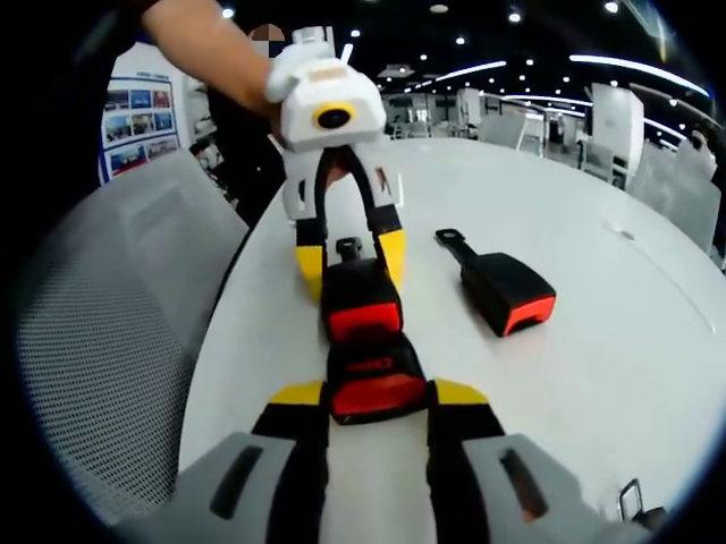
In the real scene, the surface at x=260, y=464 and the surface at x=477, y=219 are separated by 13 in, point to point.
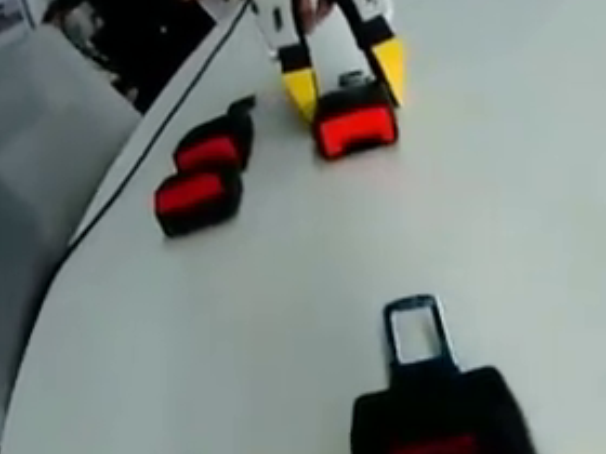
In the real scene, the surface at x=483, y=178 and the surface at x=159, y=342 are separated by 7 in, point to point.
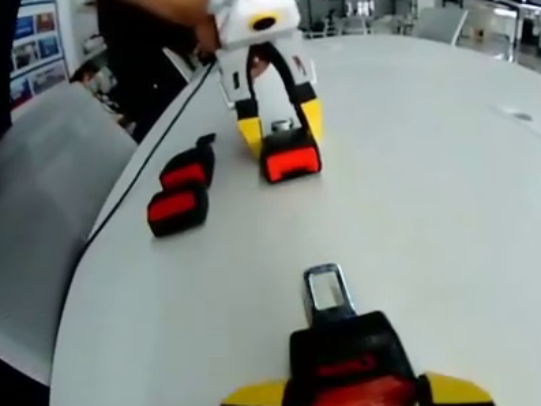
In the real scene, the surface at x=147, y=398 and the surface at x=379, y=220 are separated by 8 in, point to point.
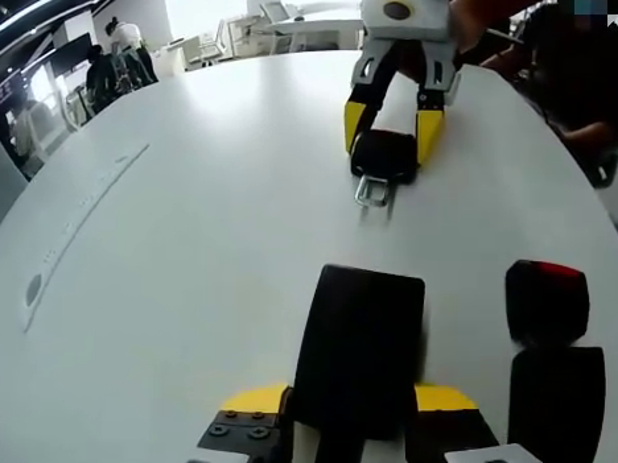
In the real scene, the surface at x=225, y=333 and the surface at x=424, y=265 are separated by 5 in, point to point.
